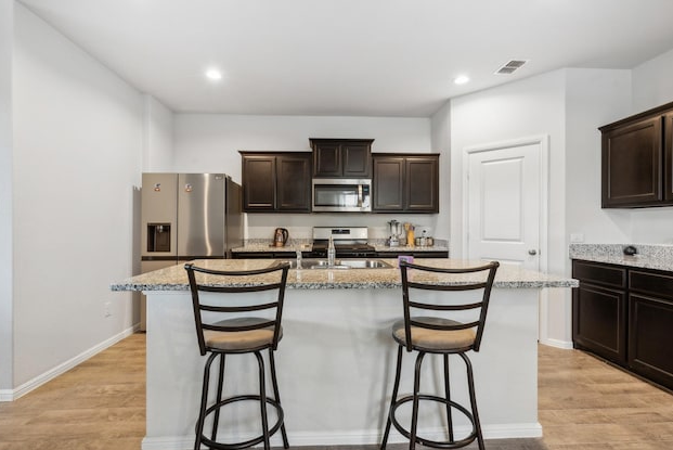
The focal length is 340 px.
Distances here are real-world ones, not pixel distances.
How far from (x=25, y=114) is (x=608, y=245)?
509 cm

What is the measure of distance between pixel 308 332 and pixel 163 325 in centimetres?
79

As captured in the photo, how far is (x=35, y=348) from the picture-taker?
2495 millimetres

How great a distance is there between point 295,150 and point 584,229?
11.6ft

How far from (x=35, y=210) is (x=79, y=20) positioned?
148 cm

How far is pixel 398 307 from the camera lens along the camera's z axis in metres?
1.93

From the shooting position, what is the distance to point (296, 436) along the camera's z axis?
1881 mm

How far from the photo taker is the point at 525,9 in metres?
2.42

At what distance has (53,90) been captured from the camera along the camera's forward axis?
106 inches

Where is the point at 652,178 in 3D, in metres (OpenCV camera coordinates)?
(2.67, -0.39, 2.88)

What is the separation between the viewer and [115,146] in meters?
3.49

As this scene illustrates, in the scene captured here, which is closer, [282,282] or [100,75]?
[282,282]

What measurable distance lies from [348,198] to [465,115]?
1.73 meters

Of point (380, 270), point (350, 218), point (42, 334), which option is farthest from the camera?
point (350, 218)

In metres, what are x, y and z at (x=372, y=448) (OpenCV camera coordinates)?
(0.20, 1.23, 1.87)

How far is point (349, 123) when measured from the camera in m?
4.84

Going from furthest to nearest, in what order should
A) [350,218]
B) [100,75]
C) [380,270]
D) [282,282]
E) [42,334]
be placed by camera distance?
[350,218] → [100,75] → [42,334] → [380,270] → [282,282]

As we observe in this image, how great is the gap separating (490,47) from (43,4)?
3.45 metres

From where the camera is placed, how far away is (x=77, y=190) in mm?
2928

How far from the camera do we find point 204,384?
5.08 feet

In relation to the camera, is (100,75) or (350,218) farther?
(350,218)

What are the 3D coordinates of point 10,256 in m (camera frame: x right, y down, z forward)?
(-2.25, 0.22, 2.31)

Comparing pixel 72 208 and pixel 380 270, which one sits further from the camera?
pixel 72 208
